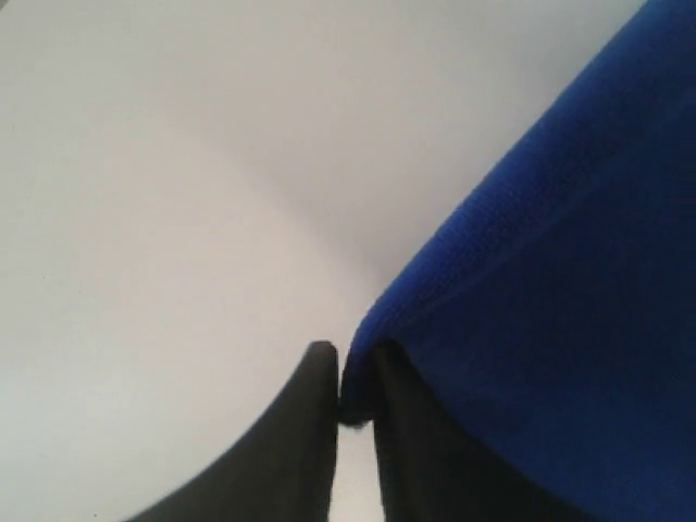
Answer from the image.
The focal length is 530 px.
**how far away is pixel [311, 479] from the camera in this shot
Report lengths in millimetres.**
71 millimetres

**Say which is more distant from the camera: pixel [42, 34] or pixel [195, 319].**
pixel [42, 34]

**Compute the depth of pixel [324, 125] in camera coordinates. Report lengths in millimetres.**
238 millimetres

**I'd like the distance from the camera to pixel [328, 136]. Report lengths in millimetres.**
236 millimetres

**Is pixel [246, 327] in excess of 140 millimetres from the lens? Answer yes or no.**
yes

**Judging from the image, how far is pixel [198, 385] from pixel [246, 327] in millimetres?**
32 millimetres

